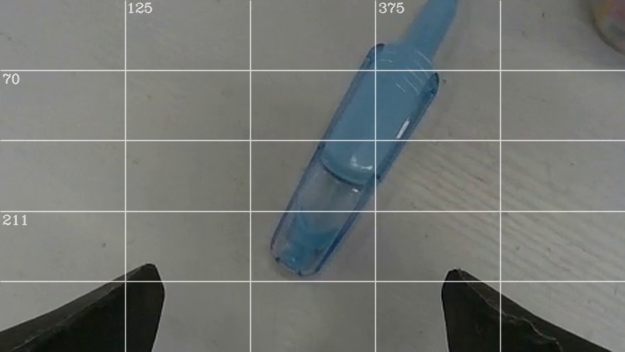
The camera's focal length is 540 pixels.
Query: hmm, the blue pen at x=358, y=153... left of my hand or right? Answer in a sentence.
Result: In the photo, the blue pen at x=358, y=153 is found to the right of the gripper.
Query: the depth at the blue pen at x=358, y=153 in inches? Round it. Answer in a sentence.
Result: Relative to the camera, the blue pen at x=358, y=153 sits at a depth of 7 in.
